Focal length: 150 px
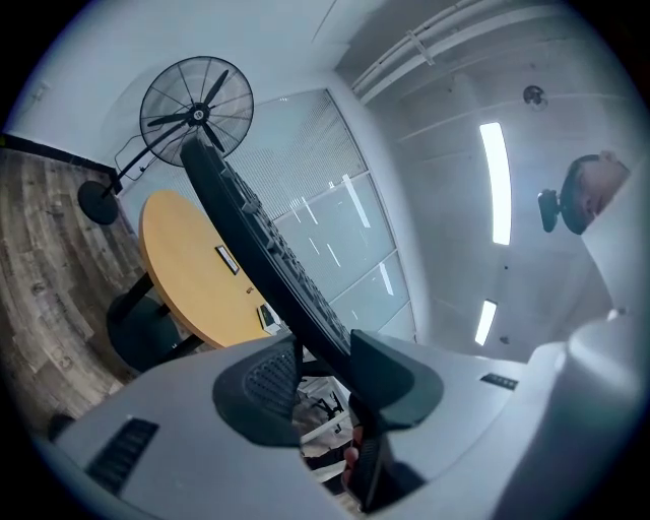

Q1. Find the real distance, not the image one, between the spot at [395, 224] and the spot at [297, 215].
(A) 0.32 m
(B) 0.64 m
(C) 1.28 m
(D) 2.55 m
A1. (C) 1.28 m

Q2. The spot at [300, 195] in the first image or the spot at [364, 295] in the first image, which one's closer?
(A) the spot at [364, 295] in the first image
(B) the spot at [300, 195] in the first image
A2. (B) the spot at [300, 195] in the first image

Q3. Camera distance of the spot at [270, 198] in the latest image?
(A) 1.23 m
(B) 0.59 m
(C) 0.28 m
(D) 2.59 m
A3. (A) 1.23 m

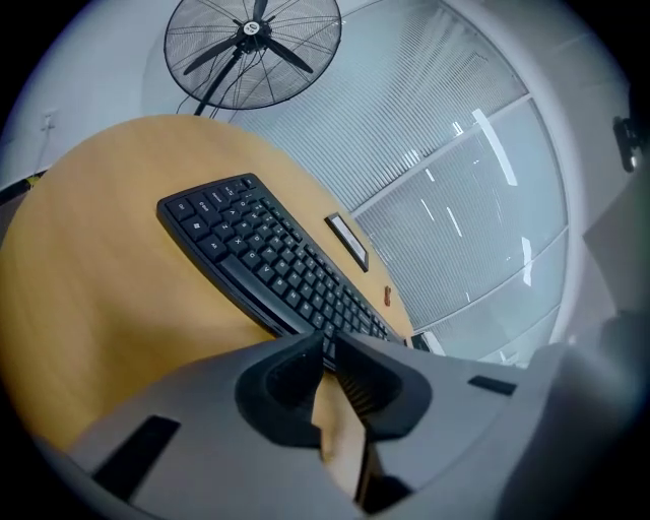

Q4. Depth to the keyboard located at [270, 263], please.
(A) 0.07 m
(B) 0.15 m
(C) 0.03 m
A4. (B) 0.15 m

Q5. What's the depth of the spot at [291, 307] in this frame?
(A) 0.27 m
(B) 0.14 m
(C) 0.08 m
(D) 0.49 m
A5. (B) 0.14 m

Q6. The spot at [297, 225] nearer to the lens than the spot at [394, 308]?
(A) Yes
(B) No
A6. (A) Yes

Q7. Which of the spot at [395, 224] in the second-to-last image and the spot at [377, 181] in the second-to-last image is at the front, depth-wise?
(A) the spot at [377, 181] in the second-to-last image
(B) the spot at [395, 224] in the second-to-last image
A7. (A) the spot at [377, 181] in the second-to-last image

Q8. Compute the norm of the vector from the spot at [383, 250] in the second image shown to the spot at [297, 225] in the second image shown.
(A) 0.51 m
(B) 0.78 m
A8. (B) 0.78 m

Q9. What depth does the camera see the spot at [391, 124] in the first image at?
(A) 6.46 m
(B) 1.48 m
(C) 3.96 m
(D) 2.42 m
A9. (B) 1.48 m

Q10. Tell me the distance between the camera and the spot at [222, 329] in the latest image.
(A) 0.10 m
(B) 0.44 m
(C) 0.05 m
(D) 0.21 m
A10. (A) 0.10 m

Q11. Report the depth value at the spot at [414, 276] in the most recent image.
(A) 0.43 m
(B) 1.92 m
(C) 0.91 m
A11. (C) 0.91 m

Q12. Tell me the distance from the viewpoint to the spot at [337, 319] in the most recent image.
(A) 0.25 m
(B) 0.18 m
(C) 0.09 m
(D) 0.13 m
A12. (B) 0.18 m

